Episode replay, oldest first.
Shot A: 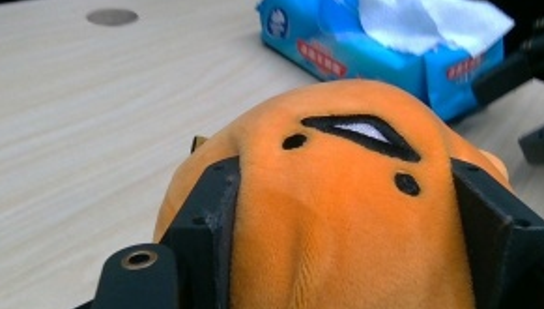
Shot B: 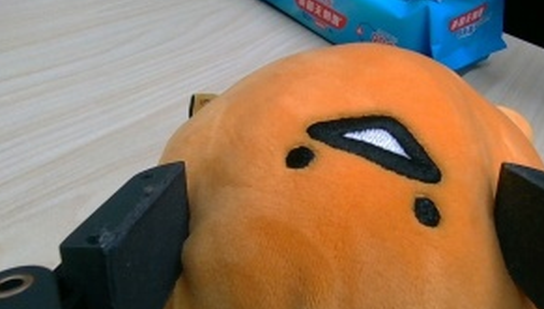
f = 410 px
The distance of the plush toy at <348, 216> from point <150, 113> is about 18.6 centimetres.
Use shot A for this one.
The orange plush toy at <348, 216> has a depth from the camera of 8.0 centimetres.
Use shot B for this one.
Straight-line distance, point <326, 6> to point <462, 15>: 10.2 centimetres.
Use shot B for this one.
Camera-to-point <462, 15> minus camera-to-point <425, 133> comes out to 18.9 centimetres.
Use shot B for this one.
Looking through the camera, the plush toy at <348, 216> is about 7.8 centimetres away.
